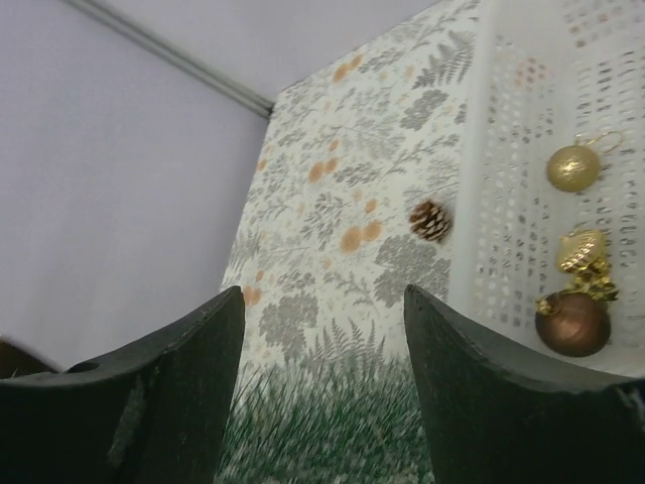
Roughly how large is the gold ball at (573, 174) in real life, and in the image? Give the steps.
Real size: about 3.8 cm
Opposite edges: (573, 145), (573, 192)
Size in pixels = 192 - 145 = 47 px
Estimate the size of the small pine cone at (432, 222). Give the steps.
Real size: about 4.2 cm
Opposite edges: (413, 211), (446, 231)
Size in pixels = sqrt((446 - 413)^2 + (231 - 211)^2) = 39 px
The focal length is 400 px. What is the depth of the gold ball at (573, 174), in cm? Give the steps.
Distance = focal length * real size / size in pixels = 400 * 3.8 / 47 = 32.3 cm
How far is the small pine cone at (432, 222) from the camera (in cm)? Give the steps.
Distance = focal length * real size / size in pixels = 400 * 4.2 / 39 = 43.1 cm
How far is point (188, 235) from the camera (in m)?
0.877
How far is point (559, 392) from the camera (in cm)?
5.0
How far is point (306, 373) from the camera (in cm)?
53.8
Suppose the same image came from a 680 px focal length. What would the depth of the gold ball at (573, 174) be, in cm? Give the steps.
Distance = focal length * real size / size in pixels = 680 * 3.8 / 47 = 55.0 cm
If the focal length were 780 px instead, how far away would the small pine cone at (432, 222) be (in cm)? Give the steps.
Distance = focal length * real size / size in pixels = 780 * 4.2 / 39 = 84.0 cm
